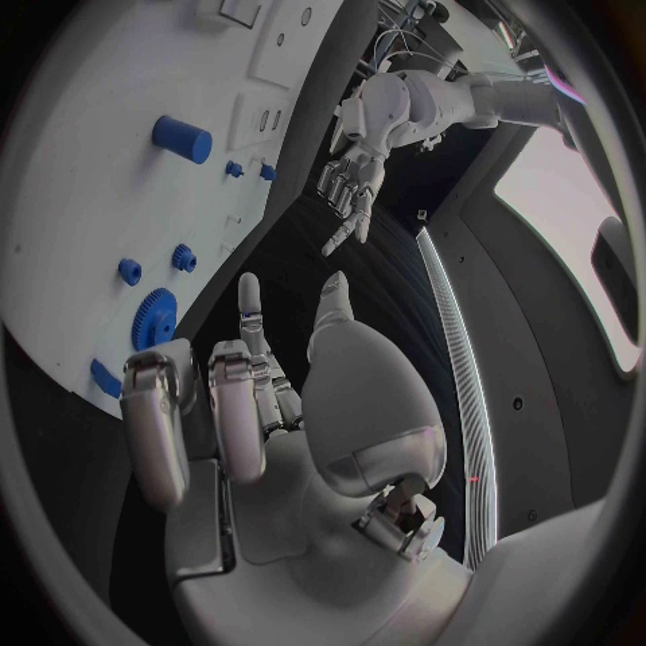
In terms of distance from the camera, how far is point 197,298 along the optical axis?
23.7cm

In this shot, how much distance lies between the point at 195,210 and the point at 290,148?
10.56 inches

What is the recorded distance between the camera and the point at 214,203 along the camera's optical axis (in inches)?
6.81

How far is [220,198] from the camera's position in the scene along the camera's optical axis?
178 millimetres

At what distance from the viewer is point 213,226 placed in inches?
7.68

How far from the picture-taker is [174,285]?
163 mm

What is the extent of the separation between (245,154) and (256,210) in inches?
5.80

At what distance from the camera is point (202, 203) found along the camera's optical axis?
0.494 ft

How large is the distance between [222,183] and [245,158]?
0.148ft

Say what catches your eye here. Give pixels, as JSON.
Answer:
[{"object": "blue cylinder", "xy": [182, 139]}, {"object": "blue gear", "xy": [151, 316]}, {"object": "board", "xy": [108, 162]}]

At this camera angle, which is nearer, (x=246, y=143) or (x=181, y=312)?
(x=246, y=143)

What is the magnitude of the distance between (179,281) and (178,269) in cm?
1.5

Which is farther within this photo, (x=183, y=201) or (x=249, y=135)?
(x=249, y=135)

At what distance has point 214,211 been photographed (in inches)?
7.15

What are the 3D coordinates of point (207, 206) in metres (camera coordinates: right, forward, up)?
(-0.119, 0.163, 0.101)

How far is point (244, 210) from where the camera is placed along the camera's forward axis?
0.869 ft

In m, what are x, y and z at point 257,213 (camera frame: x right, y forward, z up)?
(-0.122, 0.339, 0.180)
